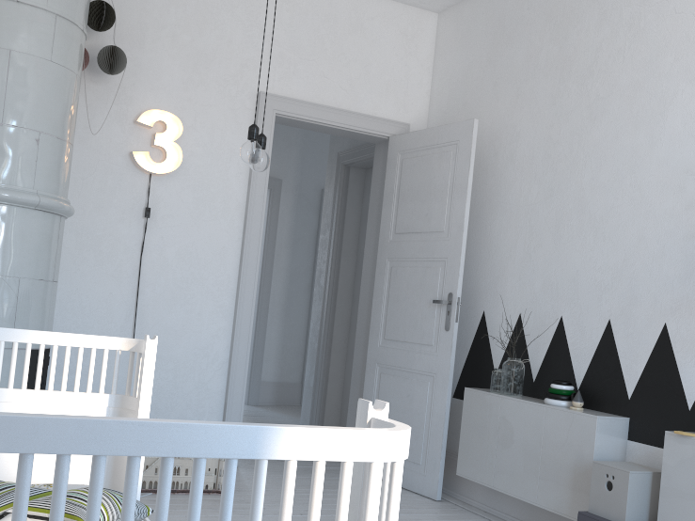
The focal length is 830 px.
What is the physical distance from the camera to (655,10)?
3726 mm

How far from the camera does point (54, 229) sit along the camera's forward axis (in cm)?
386

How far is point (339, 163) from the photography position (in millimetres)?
6379

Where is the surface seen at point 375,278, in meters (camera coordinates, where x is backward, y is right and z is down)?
(-5.13, 0.17, 0.11)

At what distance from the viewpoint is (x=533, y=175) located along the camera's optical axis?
4335 mm

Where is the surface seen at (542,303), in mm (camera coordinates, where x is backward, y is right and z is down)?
(-4147, 961, 212)

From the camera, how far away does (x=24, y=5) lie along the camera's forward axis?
12.1ft

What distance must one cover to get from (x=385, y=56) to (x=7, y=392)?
3.79 meters

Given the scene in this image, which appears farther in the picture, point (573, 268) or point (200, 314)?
point (200, 314)

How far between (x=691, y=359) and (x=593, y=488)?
636 mm

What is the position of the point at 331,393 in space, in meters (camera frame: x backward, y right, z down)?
(-6.22, -0.12, 1.00)

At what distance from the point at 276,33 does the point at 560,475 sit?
116 inches

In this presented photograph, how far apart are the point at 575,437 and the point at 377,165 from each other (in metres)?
2.37

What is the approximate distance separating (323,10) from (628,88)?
203cm

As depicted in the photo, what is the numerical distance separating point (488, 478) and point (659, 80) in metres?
1.99

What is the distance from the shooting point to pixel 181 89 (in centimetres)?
468

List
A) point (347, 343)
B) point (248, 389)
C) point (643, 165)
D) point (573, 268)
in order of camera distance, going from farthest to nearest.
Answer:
1. point (248, 389)
2. point (347, 343)
3. point (573, 268)
4. point (643, 165)

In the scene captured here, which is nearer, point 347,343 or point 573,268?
point 573,268

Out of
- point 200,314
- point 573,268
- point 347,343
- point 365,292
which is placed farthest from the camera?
point 347,343

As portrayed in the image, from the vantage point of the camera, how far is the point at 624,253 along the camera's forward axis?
3694mm

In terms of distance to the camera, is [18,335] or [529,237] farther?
[529,237]

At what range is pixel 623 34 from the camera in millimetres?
3879

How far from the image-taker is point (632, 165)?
372cm
